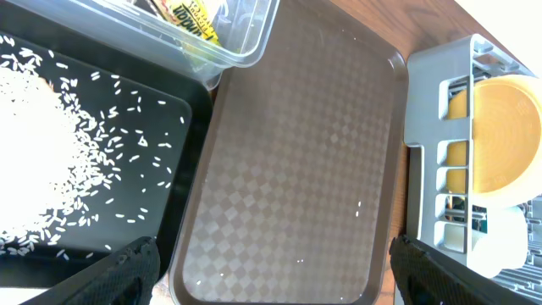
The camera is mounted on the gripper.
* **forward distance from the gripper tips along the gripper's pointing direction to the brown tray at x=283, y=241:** 18.2 centimetres.
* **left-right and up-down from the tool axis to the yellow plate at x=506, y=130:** Right 30.4 centimetres, then down 5.7 centimetres.
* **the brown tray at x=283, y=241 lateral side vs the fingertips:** Right.
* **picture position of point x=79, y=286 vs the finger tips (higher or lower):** Lower.
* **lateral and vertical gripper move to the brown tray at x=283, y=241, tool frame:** Right 1.2 centimetres, then down 17.1 centimetres.
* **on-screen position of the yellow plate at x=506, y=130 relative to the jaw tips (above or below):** Above.
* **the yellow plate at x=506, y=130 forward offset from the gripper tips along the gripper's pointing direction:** 26.3 centimetres.
